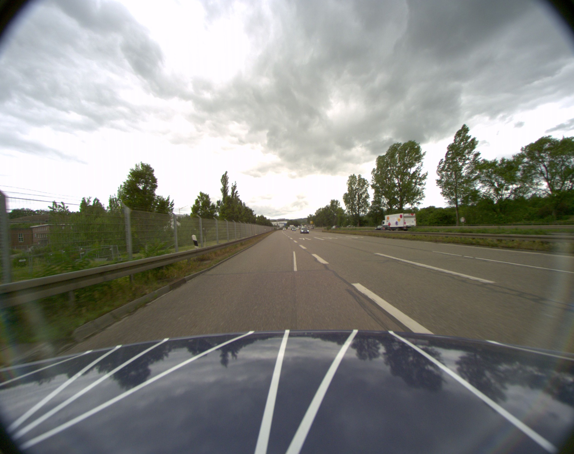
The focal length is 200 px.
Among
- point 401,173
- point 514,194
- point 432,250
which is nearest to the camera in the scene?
point 432,250

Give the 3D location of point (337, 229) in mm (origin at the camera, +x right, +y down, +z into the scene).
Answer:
(10697, -14, 44026)

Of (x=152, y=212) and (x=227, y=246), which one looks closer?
(x=152, y=212)

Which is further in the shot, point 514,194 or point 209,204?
point 514,194

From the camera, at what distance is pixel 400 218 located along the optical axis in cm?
4167

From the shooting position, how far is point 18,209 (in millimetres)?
3420

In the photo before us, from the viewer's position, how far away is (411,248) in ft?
41.0

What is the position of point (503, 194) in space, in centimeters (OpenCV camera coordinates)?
(3379, -553, 3171)

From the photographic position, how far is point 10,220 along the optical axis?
334 centimetres

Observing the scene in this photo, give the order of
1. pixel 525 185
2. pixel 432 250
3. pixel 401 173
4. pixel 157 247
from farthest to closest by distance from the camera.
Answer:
1. pixel 401 173
2. pixel 525 185
3. pixel 432 250
4. pixel 157 247

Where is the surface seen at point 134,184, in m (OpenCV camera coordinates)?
(-7.50, -2.21, 9.86)

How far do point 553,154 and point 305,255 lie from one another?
37.1 metres

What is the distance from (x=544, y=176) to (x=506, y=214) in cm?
764

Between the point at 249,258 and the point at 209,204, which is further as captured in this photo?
the point at 209,204

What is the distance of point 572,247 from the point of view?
4.59 m

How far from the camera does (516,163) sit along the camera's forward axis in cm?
2888

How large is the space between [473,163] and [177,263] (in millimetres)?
50884

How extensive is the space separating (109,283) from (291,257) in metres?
8.24

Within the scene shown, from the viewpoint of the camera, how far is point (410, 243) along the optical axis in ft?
52.2

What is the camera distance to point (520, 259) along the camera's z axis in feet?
27.4

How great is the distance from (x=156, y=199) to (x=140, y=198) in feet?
2.65

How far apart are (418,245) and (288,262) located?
1049cm

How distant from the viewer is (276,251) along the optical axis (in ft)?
46.0
